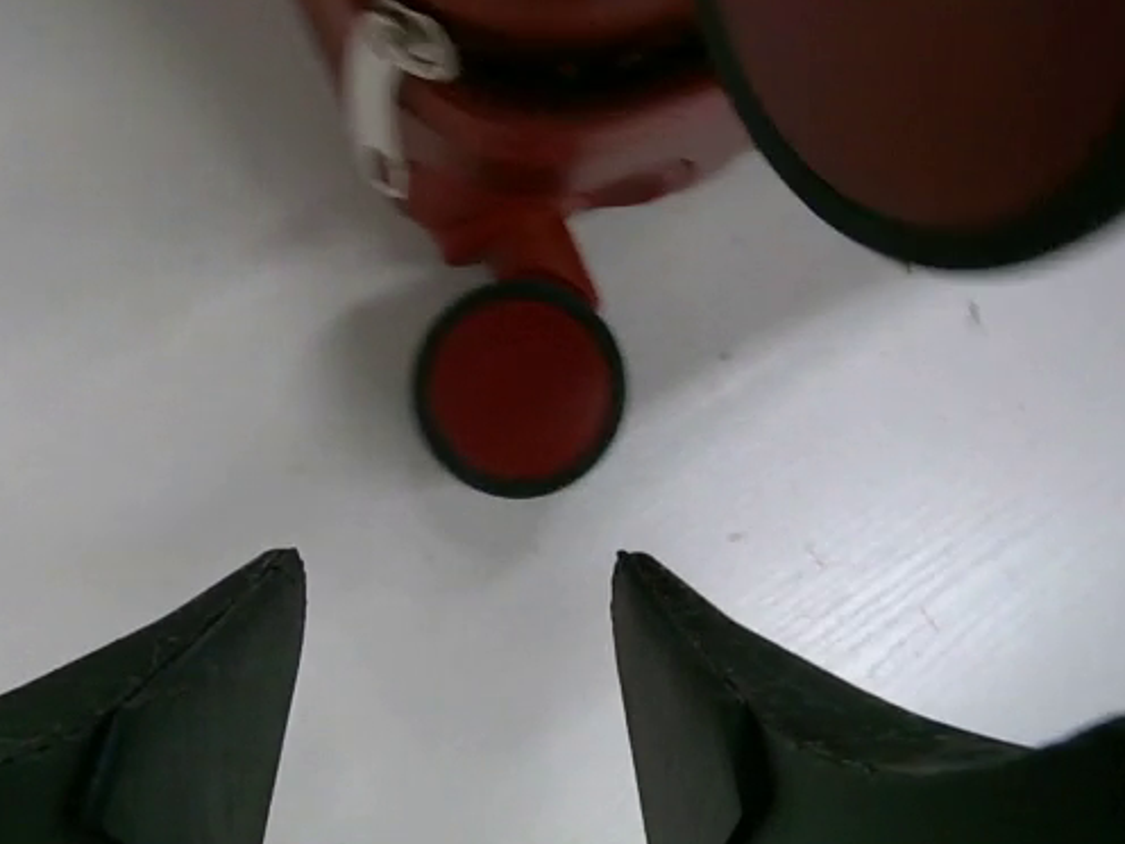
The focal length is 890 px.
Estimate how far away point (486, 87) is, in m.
0.16
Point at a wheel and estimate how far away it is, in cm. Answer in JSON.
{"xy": [518, 398], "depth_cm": 21.8}
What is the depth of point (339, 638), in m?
0.26
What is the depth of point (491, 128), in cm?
15.8
